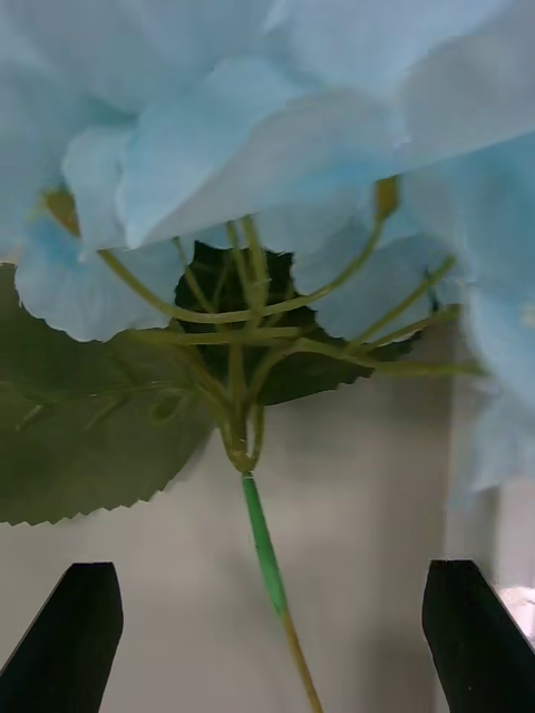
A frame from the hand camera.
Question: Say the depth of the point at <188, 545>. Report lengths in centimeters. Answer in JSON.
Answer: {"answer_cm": 15.2}

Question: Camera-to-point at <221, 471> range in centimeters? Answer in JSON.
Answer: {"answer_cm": 14.7}

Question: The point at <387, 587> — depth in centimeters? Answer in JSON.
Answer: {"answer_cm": 14.6}

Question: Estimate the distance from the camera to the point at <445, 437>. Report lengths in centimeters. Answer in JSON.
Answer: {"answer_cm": 14.1}

